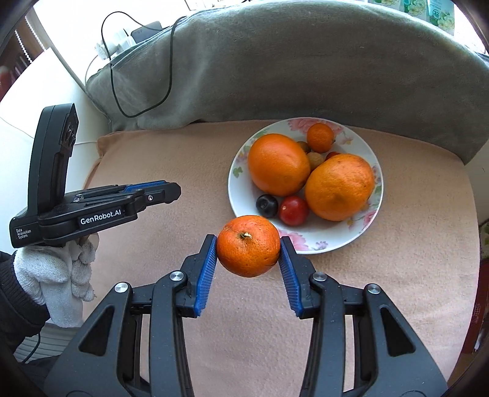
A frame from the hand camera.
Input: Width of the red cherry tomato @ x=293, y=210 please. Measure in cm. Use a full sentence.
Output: Width-wise, the red cherry tomato @ x=293, y=210 comes in at 3.1 cm.
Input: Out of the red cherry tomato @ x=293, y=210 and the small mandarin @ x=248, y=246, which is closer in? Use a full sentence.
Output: Out of the red cherry tomato @ x=293, y=210 and the small mandarin @ x=248, y=246, closest to the camera is the small mandarin.
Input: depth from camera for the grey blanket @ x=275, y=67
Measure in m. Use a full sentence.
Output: From the lens, the grey blanket @ x=275, y=67 is about 0.181 m away.
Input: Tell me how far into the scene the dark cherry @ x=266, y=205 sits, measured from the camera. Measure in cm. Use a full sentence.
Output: In camera coordinates, the dark cherry @ x=266, y=205 has a depth of 19.3 cm.
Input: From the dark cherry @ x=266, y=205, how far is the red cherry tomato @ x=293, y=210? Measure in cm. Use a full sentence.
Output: The real-world distance between the dark cherry @ x=266, y=205 and the red cherry tomato @ x=293, y=210 is approximately 2.9 cm.
